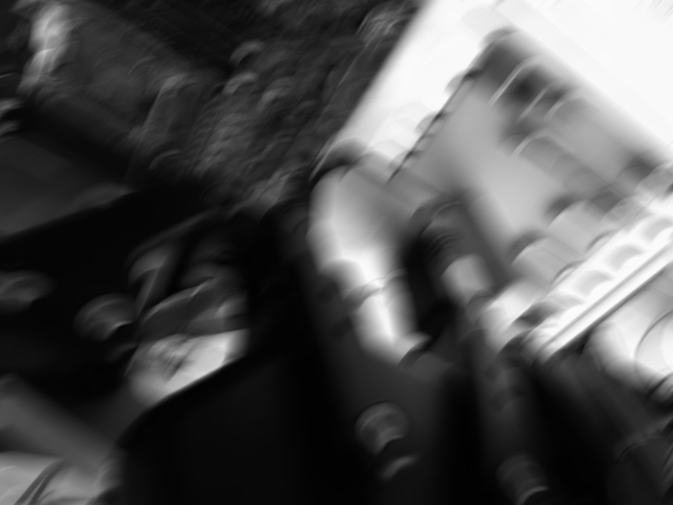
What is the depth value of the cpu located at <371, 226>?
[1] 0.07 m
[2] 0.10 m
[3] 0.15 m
[3] 0.15 m
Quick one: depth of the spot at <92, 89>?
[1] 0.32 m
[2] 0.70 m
[1] 0.32 m
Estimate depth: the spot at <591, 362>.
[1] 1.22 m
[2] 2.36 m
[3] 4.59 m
[1] 1.22 m
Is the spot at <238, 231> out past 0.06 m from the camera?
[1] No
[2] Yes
[2] Yes
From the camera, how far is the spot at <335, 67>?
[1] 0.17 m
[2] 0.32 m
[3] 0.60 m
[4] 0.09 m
[2] 0.32 m
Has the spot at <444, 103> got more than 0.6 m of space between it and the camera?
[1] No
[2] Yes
[1] No
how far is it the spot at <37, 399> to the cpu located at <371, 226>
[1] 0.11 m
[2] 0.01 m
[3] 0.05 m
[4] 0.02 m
[1] 0.11 m
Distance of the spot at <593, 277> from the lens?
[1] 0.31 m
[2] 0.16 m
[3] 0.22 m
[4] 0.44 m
[4] 0.44 m
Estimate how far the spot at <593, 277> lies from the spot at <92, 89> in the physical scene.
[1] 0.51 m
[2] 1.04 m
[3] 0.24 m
[1] 0.51 m
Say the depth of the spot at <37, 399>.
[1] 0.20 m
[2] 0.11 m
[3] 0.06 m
[3] 0.06 m
